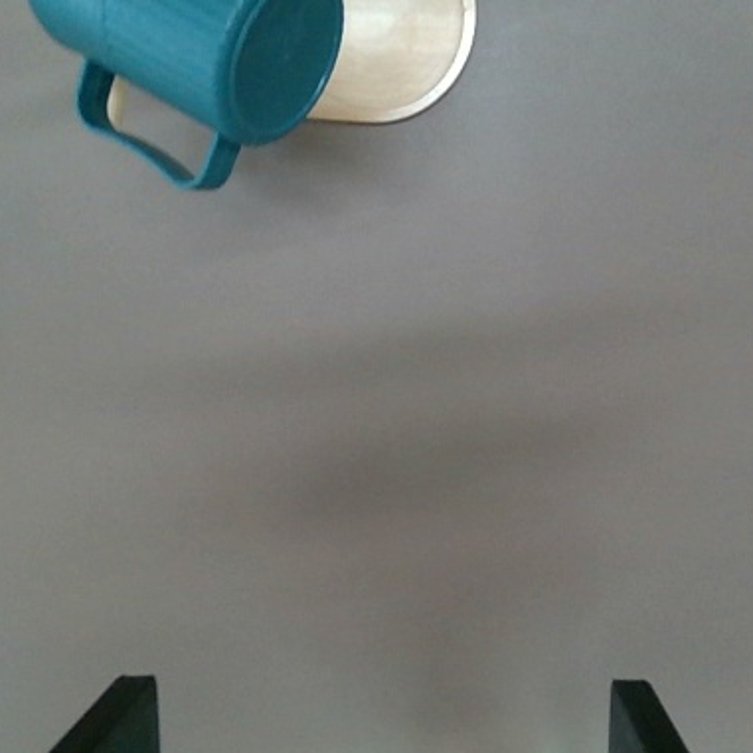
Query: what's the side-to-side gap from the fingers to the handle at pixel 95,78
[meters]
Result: left 0.137 m
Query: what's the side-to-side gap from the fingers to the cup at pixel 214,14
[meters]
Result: left 0.066 m
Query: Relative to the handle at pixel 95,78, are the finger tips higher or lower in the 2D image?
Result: lower
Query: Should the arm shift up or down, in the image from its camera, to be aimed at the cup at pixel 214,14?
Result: up
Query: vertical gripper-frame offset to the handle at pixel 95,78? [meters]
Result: up 0.187 m
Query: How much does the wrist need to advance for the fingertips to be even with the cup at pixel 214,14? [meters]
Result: 0.114 m
